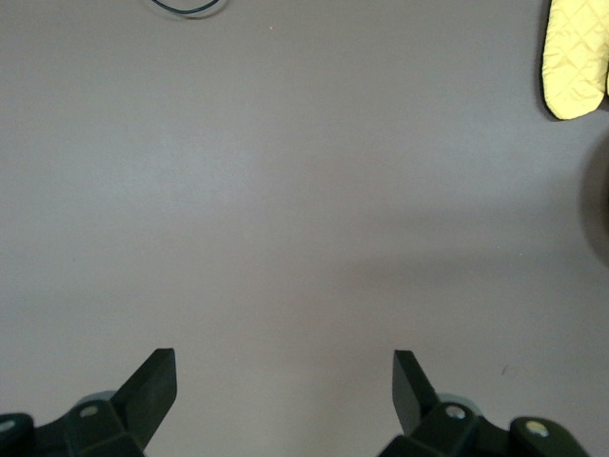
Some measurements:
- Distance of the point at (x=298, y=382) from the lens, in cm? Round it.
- ~63 cm
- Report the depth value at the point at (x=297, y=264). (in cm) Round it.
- ~60 cm
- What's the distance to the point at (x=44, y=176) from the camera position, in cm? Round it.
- ~59 cm
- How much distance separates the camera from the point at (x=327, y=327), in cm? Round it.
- ~62 cm
